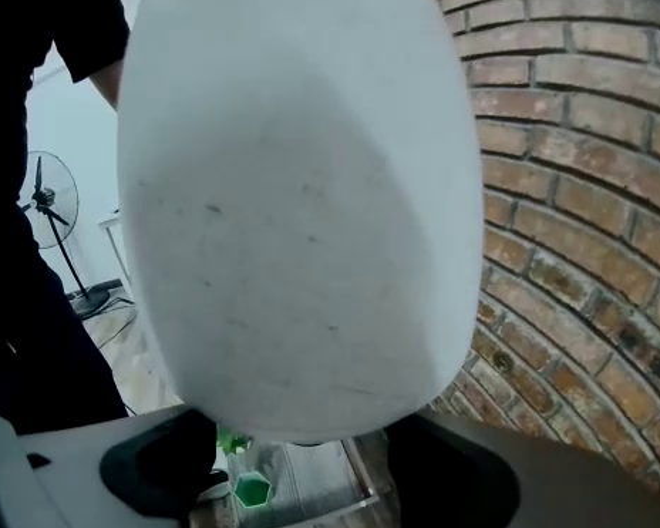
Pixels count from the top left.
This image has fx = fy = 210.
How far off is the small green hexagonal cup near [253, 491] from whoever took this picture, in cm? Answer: Roughly 26.8 cm.
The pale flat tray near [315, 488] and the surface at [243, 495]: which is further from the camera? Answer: The pale flat tray near [315, 488].
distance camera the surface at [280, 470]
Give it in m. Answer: Roughly 0.339 m.
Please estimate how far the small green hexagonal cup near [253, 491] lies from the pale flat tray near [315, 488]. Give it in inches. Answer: Roughly 5.2 in.
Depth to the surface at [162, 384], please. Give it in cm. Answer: Roughly 80.3 cm.
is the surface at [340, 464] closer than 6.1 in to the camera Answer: No.
